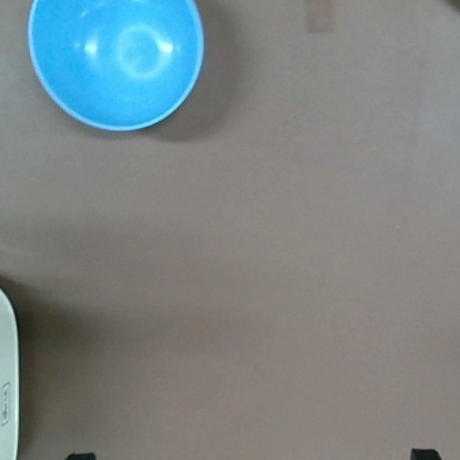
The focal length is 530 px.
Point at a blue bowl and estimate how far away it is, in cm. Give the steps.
Location: (117, 38)
Endpoints: (27, 39), (203, 39)
Size in the image = 203 - 27 = 176 px
Real size ≈ 13.7 cm
Depth = focal length · real size / size in the image = 530 · 13.7 / 176 = 41.3 cm
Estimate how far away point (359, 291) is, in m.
0.508
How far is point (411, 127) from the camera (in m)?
0.477
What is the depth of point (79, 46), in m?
0.448
